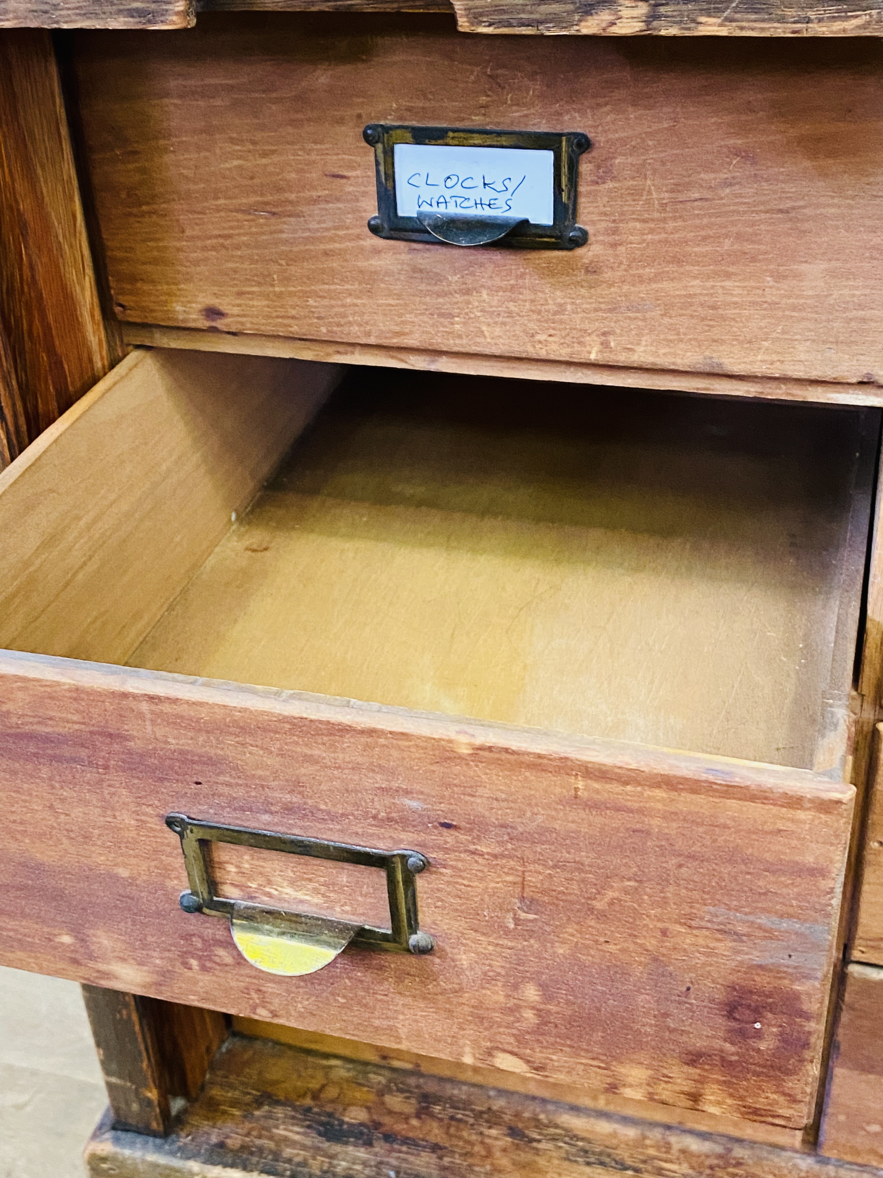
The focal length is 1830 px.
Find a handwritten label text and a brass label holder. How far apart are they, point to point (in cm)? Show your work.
Handwritten label text: at (474, 181), depth ≈ 64.5 cm
Brass label holder: at (298, 930), depth ≈ 60.6 cm
Offset in the image plane ≈ 26.3 cm
Depth offset = 64.5 − 60.6 = 3.9 cm
Total distance = √(offset in the image plane² + depth offset²) = √(26.3² + 3.9²) = 26.6 cm
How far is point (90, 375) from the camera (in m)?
0.730
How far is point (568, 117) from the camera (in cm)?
63.0
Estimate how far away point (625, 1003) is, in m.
0.590
